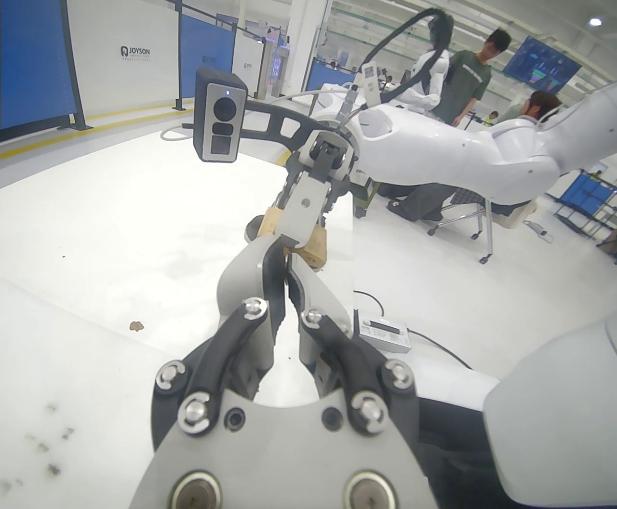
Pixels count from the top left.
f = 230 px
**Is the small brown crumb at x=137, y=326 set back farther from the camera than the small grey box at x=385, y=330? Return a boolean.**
False

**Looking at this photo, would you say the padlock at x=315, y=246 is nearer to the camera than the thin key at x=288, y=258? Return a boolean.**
False

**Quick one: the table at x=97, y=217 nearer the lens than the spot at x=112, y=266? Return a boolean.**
False

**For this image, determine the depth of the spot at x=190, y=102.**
3196 mm

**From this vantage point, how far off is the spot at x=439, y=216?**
2332 mm

